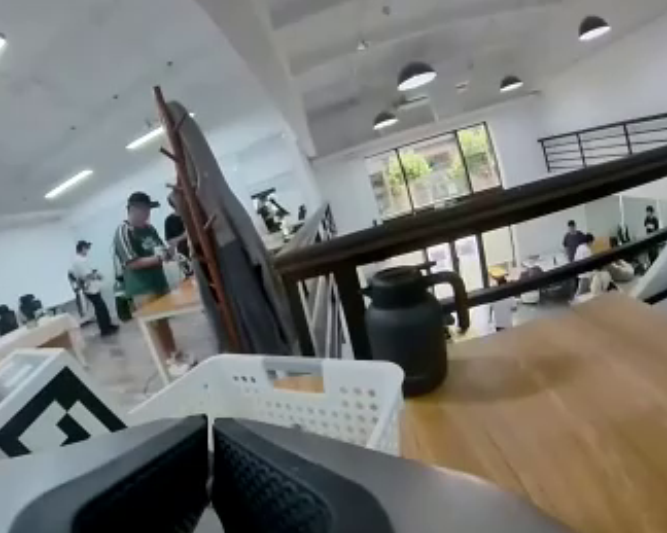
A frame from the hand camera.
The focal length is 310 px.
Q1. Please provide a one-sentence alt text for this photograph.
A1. A tilted view from a gripper shows a wooden table with containers on it, overlooking a bright, open workspace where several people are present.

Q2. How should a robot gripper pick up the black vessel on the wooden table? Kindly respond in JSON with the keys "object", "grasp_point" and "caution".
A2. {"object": "black jug", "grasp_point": "the handle on its right side", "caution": "Keep it upright, as it may contain liquid, and avoid striking the nearby railing and basket."}

Q3. From this vantage point, how far off is the spot at pixel (77, 233)? [centimetres] Reply in plain English.
A3. Judging by eye, the spot at pixel (77, 233) is 425 cm from the camera.

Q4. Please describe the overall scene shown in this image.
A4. The image presents a tilted view of a bright, white-walled interior with a high ceiling, hanging dome lamps and a large window. In the foreground, the gripper faces a wooden surface holding a white perforated basket and a black jug, beside a dark railing. People are standing in the area to the left, while others are visible on the far side of the railing to the right.

Q5. Estimate how far from the lens the dark jug near (404, 334) is. [centimetres] Reply in plain English.
A5. The distance from the camera to the dark jug near (404, 334) comes out to 52 cm.

